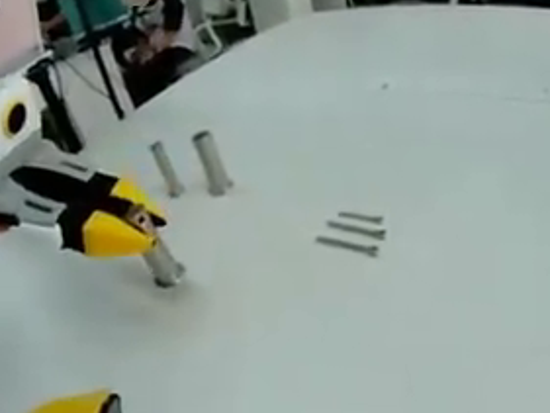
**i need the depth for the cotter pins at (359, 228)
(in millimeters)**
In camera coordinates, the cotter pins at (359, 228) has a depth of 328 mm.

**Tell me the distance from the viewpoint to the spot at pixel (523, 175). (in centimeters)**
The spot at pixel (523, 175) is at a depth of 32.3 cm.

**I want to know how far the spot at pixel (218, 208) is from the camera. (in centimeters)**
The spot at pixel (218, 208) is at a depth of 40.7 cm.

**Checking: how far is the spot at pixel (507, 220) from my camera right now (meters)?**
The distance from the camera to the spot at pixel (507, 220) is 0.285 m.

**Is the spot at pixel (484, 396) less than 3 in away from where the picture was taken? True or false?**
False

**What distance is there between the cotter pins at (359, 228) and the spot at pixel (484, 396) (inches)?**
In the real scene, the cotter pins at (359, 228) and the spot at pixel (484, 396) are separated by 6.7 in, point to point.

